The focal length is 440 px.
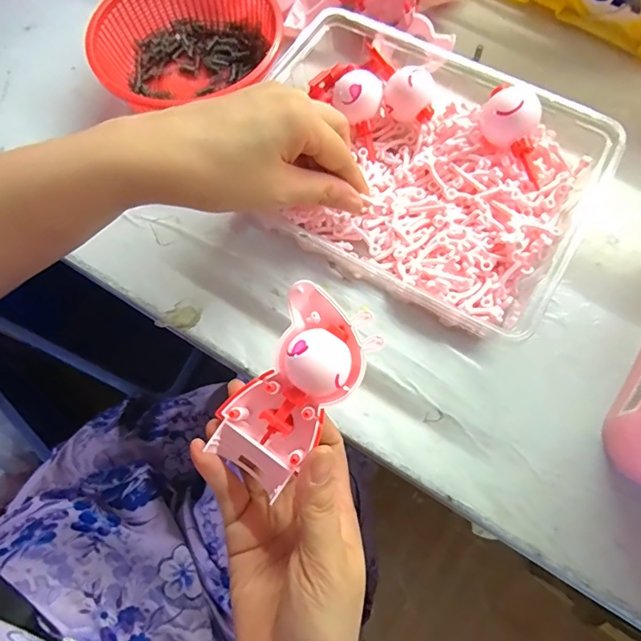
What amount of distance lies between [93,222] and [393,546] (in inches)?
34.68

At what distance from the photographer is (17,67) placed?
1.202ft

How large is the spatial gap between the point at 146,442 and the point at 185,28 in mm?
402

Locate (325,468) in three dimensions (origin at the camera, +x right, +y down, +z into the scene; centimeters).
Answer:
(0.3, 6.9, 20.4)

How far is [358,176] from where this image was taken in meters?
0.268

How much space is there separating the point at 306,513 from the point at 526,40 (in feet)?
1.357

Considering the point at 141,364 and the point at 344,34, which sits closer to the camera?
the point at 344,34

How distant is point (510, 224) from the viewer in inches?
10.60

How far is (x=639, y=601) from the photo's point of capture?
0.231 meters

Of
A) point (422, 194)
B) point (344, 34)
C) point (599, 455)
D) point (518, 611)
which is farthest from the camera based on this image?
point (518, 611)

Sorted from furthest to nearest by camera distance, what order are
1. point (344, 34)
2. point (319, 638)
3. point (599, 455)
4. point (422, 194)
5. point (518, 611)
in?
point (518, 611) > point (344, 34) > point (422, 194) > point (599, 455) > point (319, 638)

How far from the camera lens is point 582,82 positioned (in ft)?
1.221

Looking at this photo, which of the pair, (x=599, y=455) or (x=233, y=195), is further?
(x=599, y=455)

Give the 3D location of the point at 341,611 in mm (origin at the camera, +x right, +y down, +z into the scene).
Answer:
(10, 136, 205)

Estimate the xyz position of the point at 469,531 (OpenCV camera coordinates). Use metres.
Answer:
(0.300, 0.425, 0.885)

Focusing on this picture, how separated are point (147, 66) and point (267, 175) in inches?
8.37

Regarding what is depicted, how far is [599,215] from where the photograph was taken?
30.0 cm

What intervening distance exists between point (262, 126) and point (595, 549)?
28.2 cm

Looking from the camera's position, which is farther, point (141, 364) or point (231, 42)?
point (141, 364)

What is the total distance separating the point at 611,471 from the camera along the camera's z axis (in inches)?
9.83

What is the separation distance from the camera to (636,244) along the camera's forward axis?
0.978ft

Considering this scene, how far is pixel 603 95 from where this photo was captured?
0.368 meters

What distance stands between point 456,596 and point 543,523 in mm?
770
